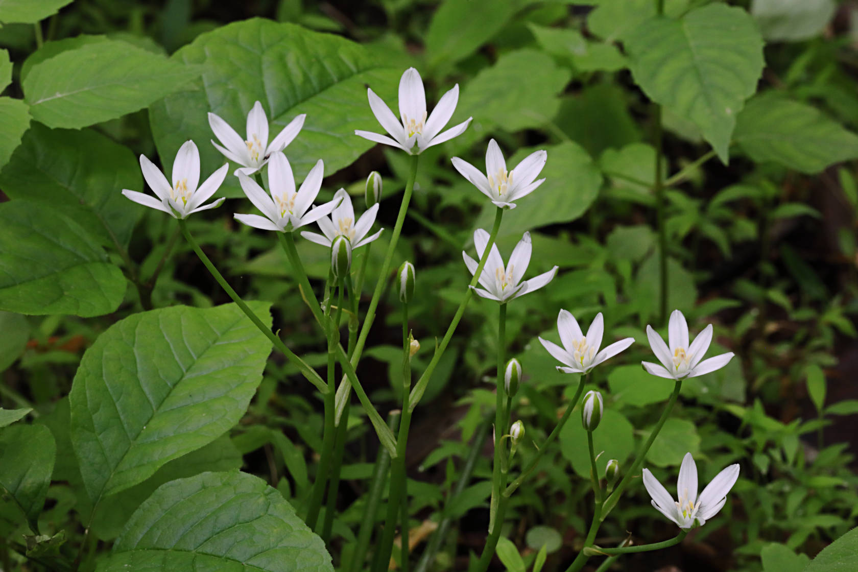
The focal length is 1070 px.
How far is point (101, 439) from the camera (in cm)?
34.0
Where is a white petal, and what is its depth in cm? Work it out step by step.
Position in the image: (441, 112)
Edge pixels: (426, 139), (458, 84)
Size in the image = √((458 - 426)² + (139 - 84)²) = 64 px
Actual size ≈ 1.9 cm
Depth = focal length · actual size / size in the image = 1070 · 1.9 / 64 = 31.8 cm
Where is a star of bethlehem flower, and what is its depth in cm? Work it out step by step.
Position in the image: (414, 117)
Edge pixels: (354, 132), (473, 117)
Size in the image = √((473 - 354)² + (132 - 117)²) = 120 px
Actual size ≈ 3.6 cm
Depth = focal length · actual size / size in the image = 1070 · 3.6 / 120 = 32.1 cm
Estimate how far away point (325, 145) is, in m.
0.41
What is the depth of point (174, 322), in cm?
36.8
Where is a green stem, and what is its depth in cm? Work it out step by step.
Position in the image: (456, 315)
Edge pixels: (412, 408), (503, 209)
Size in the image = √((503 - 412)² + (408 - 209)²) = 219 px
Actual size ≈ 6.3 cm
Depth = focal length · actual size / size in the image = 1070 · 6.3 / 219 = 30.8 cm
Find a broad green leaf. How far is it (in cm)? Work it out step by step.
Position in the image: (280, 93)
Edge pixels: (149, 110), (396, 89)
Size in the image = √((396 - 149)² + (110 - 89)²) = 248 px
Actual size ≈ 9.9 cm
Depth = focal length · actual size / size in the image = 1070 · 9.9 / 248 = 42.7 cm
